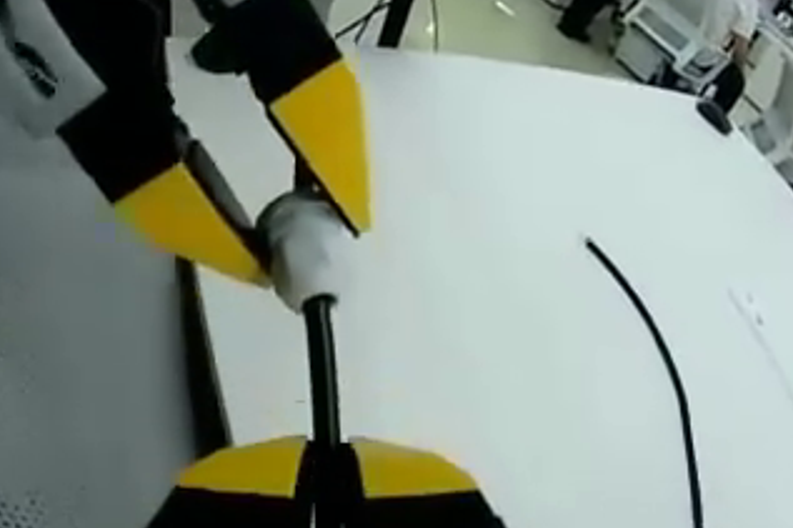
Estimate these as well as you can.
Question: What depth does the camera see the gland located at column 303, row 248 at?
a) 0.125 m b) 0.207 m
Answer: a) 0.125 m

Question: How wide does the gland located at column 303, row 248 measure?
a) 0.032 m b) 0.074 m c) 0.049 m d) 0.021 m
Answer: d) 0.021 m

